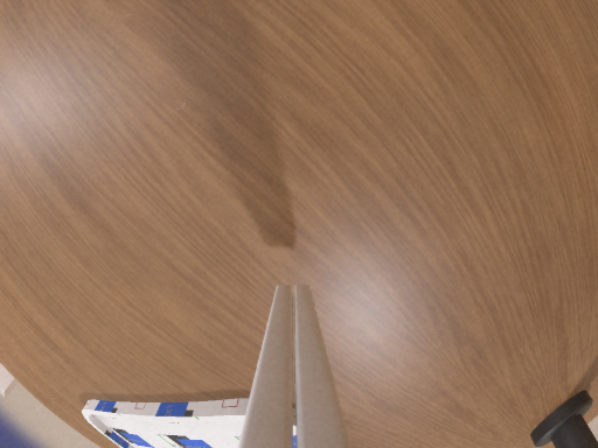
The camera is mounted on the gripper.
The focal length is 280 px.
point (324, 188) depth from viewpoint	3.4 in
point (564, 306) depth estimate	4.1 in
point-to-point distance point (535, 249)–point (564, 306)	2.5 in
point (535, 249) distance from viewpoint	3.6 in
depth at point (119, 277)	4.0 in
